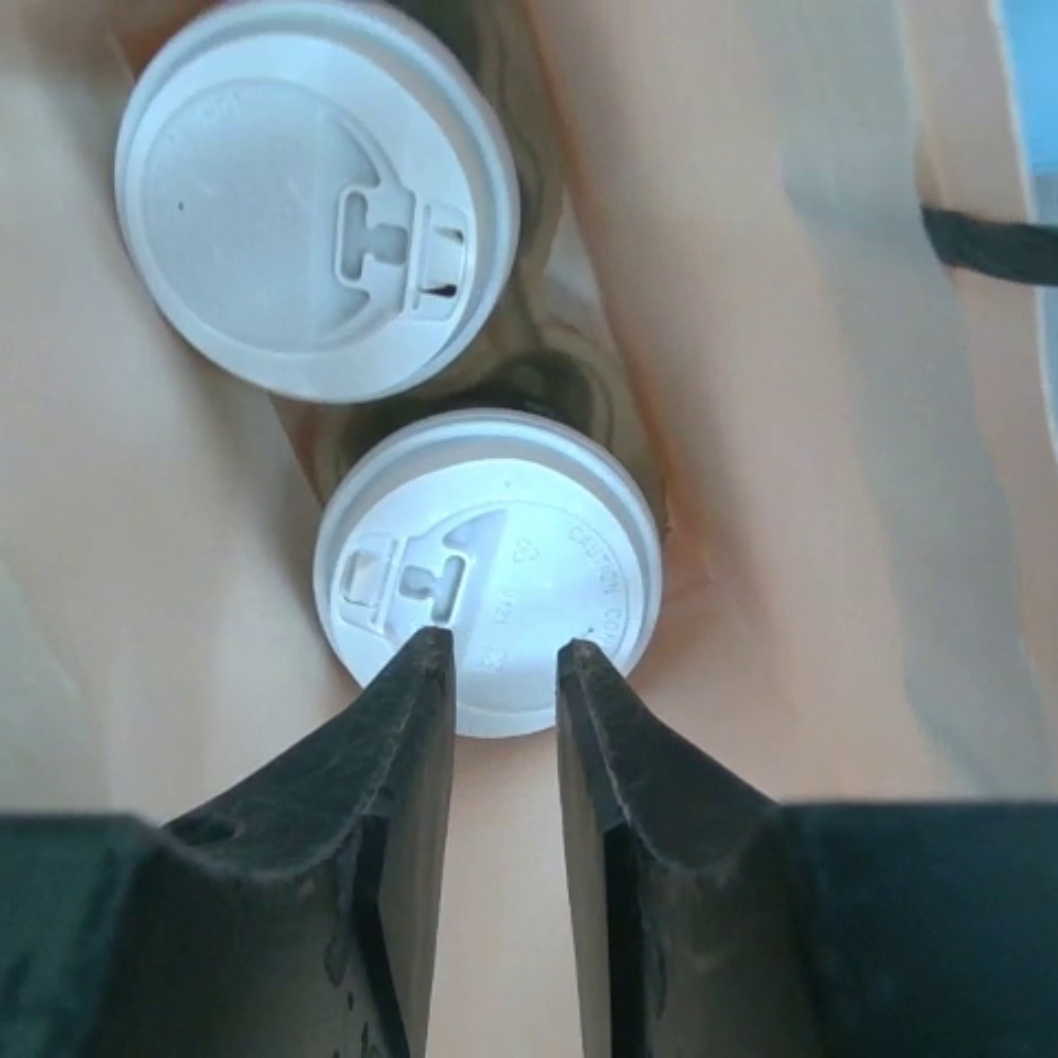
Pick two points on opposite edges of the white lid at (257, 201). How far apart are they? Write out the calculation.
Real size ≈ 8.7 cm
Edge pixels: (117, 201), (516, 201)
Size in pixels = 516 − 117 = 399 px
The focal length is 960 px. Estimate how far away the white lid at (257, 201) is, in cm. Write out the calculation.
Depth = focal length × real size ÷ size in pixels = 960 × 8.7 ÷ 399 = 20.9 cm
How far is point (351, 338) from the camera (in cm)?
22.0
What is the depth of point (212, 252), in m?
0.205
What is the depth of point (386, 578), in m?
0.237
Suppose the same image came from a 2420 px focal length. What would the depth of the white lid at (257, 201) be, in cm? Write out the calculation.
Depth = focal length × real size ÷ size in pixels = 2420 × 8.7 ÷ 399 = 52.8 cm
